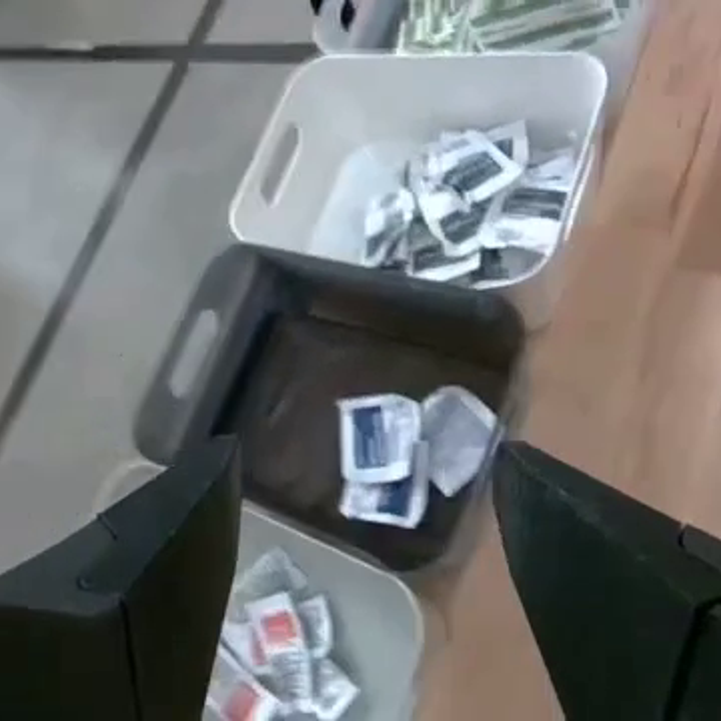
1. Tell me how much farther the gripper must advance to line up with the dark bin near (279,371).
1: 66.3 cm
2: 31.5 cm
2
2. Does the dark bin near (279,371) lie left or right of the jaws?
1: right
2: left
2
